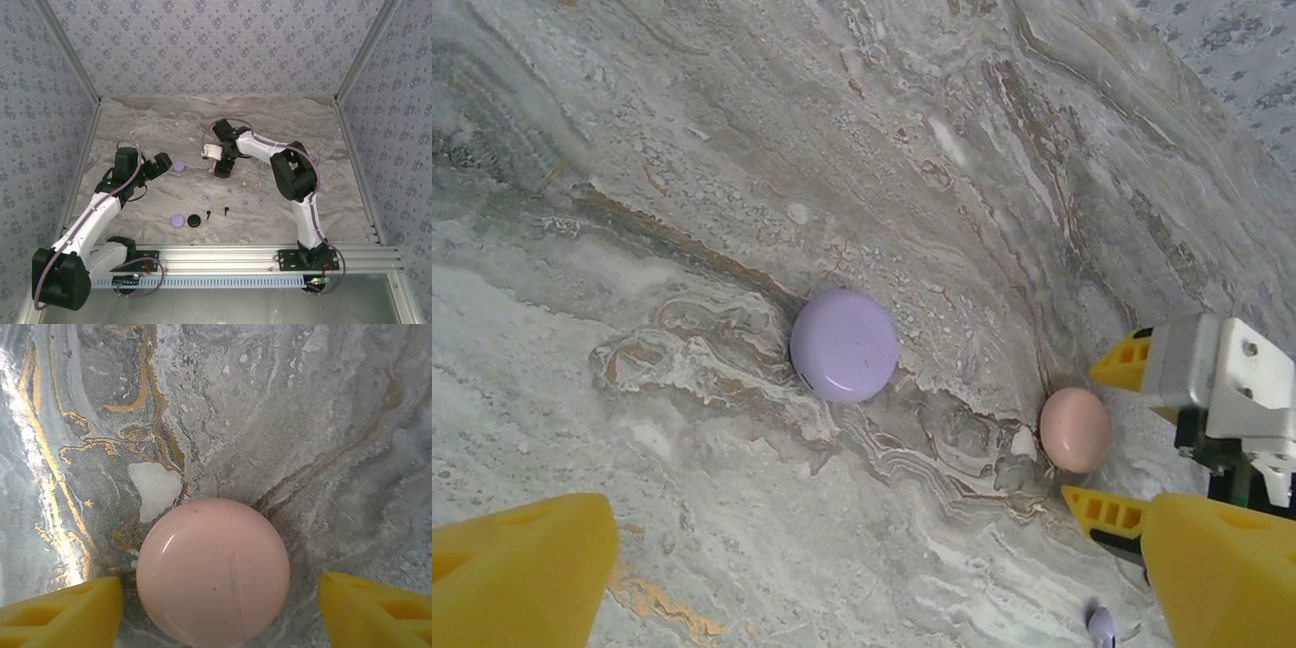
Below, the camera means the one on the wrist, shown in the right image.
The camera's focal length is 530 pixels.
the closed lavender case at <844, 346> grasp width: 4.8 centimetres
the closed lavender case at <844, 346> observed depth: 22.2 centimetres
